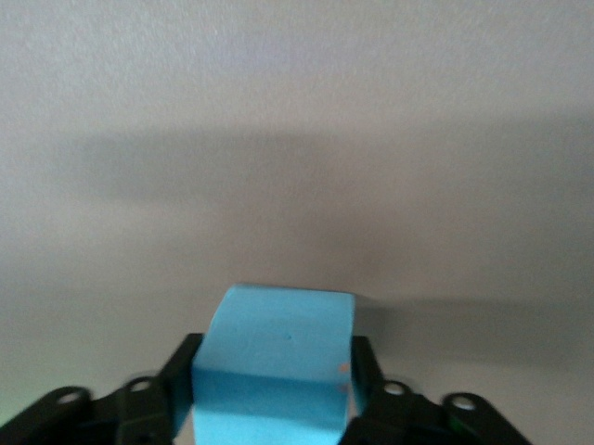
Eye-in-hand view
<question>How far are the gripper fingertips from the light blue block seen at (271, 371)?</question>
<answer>About 1.6 in</answer>
